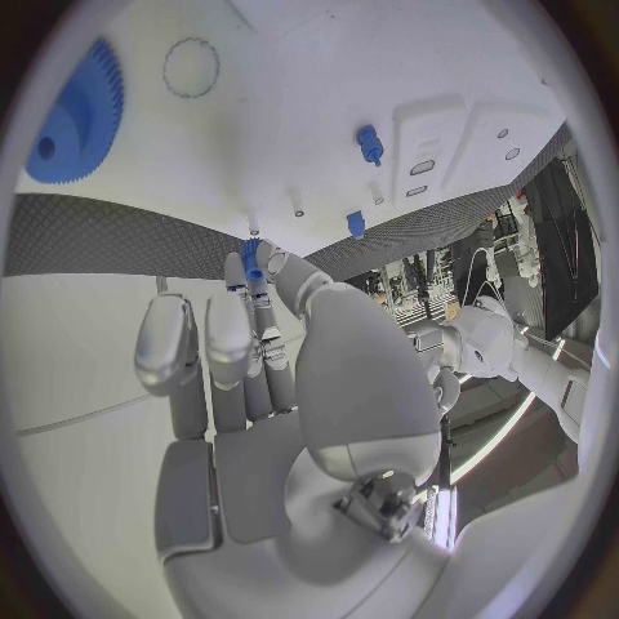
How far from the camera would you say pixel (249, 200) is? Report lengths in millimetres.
Approximately 128 millimetres.

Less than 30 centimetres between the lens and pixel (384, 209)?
Yes.

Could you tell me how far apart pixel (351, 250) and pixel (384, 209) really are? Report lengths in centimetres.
I'd say 14.4 centimetres.

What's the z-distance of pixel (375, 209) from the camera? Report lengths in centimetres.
The depth is 19.2 centimetres.

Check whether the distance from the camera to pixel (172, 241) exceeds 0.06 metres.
Yes.

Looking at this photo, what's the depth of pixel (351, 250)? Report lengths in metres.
Estimated at 0.339 metres.

